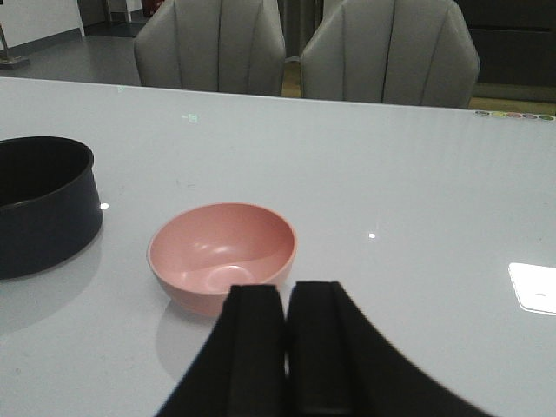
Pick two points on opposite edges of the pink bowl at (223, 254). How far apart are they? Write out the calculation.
True span ≈ 13.2 cm
Opposite edges: (158, 280), (292, 227)
Span in the image = √((292 - 158)² + (280 - 227)²) = 144 px
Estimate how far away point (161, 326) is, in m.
0.38
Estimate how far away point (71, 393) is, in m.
0.32
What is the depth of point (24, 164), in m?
0.52
